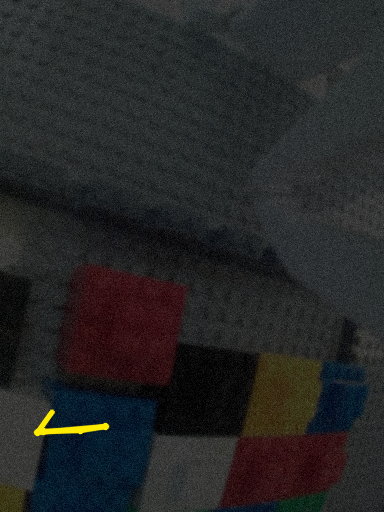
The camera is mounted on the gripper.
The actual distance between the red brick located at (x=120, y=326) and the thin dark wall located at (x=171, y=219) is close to 38 millimeters.
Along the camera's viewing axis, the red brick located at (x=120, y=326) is 114 millimeters out.
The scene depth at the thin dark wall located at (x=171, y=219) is 136 millimeters.
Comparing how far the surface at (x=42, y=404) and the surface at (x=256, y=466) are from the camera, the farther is the surface at (x=256, y=466).
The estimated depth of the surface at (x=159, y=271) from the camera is 154 millimeters.
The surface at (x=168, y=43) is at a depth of 169 millimeters.
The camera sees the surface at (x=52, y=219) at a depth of 138 millimeters.
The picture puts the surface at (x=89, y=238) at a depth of 145 millimeters.
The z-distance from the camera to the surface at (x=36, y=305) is 133 millimeters.
